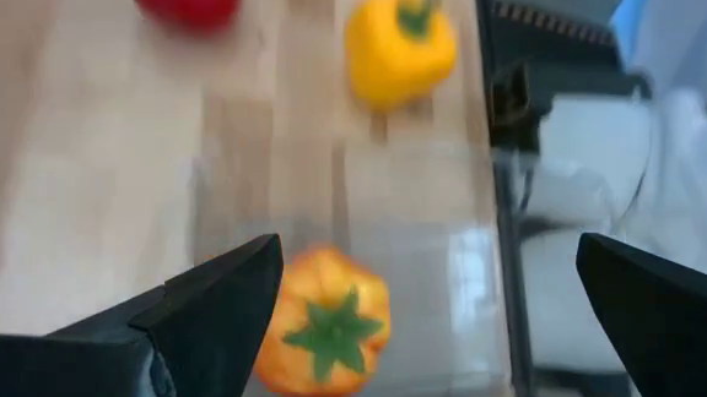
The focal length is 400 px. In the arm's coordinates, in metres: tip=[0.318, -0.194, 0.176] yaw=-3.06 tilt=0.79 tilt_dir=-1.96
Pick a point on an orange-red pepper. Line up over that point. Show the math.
Orange-red pepper: pixel (323, 333)
Spot straight below the gripper: (322, 288)
Error right in the image ≈ 0.002 m
Error up in the image ≈ -0.022 m
Image right, in the arm's axes = (cos(yaw), sin(yaw)) = (cos(-3.06), sin(-3.06)) = (-0.997, -0.082)
Image up, in the arm's axes = (-sin(yaw), cos(yaw)) = (0.082, -0.997)
Move = error right × image right + error up × image up = 0.002 × (-0.997, -0.082) + (-0.022) × (0.082, -0.997) = (-0.004, 0.022) m
Target = tip + move = (0.318, -0.194) + (-0.004, 0.022) = (0.314, -0.172) m
Length of the move = √((-0.004)² + 0.022²) = 0.022 m
Lined up to begin with (within 0.02 m)? 0.022 ≥ 0.02, so no
